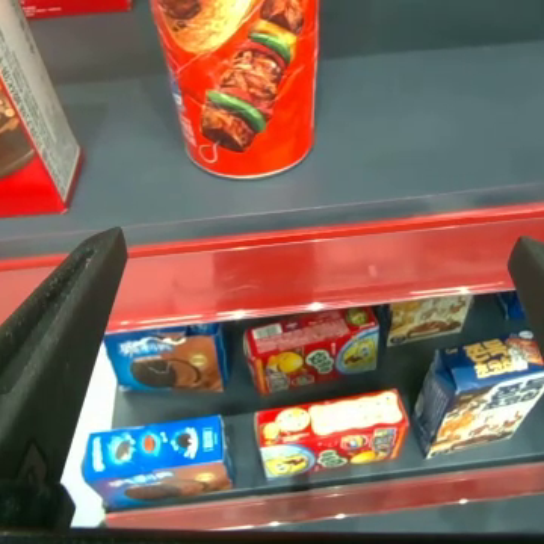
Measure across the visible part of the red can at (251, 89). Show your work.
True span: about 6.0 cm
Edges: (173, 89), (313, 89)
Apparent span = 313 - 173 = 140 px
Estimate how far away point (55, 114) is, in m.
0.221
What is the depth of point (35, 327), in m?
0.093
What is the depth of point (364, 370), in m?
0.583
